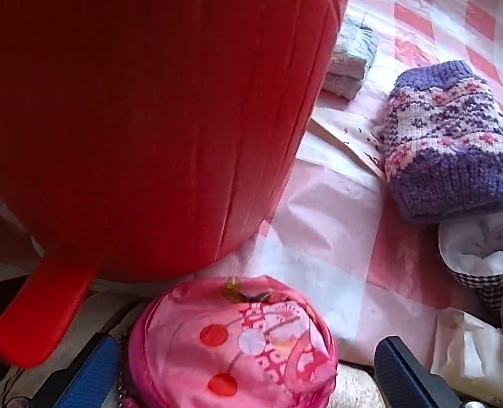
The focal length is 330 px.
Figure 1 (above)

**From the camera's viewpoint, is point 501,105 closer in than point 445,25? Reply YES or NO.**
YES.

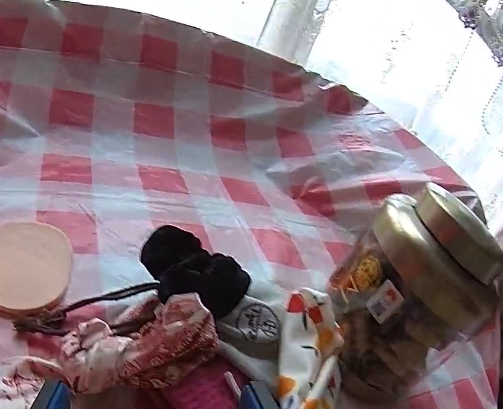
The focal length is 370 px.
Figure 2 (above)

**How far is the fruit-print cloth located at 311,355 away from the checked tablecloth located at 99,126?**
Estimated: 38.1 centimetres.

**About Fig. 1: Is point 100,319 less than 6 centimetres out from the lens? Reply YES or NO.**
NO.

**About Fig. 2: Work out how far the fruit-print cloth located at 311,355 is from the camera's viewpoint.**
Around 23.5 centimetres.

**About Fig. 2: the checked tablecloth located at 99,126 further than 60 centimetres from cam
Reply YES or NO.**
NO.

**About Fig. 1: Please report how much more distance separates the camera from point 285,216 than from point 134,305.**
Depth difference is 2.8 centimetres.

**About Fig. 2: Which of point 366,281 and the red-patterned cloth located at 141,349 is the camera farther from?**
It would be point 366,281.

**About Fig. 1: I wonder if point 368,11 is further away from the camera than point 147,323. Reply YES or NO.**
YES.

